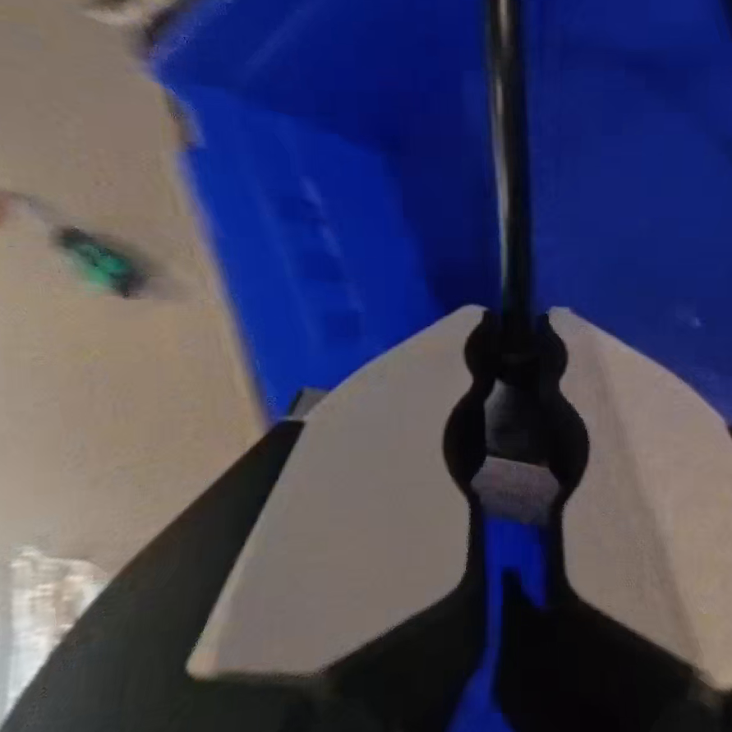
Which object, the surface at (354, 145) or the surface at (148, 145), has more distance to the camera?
The surface at (148, 145)
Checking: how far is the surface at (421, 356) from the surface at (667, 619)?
5.8 cm
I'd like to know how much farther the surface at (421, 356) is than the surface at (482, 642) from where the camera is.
3.1 cm
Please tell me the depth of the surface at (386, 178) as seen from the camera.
29.9 cm
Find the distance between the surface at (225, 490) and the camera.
9.0 cm
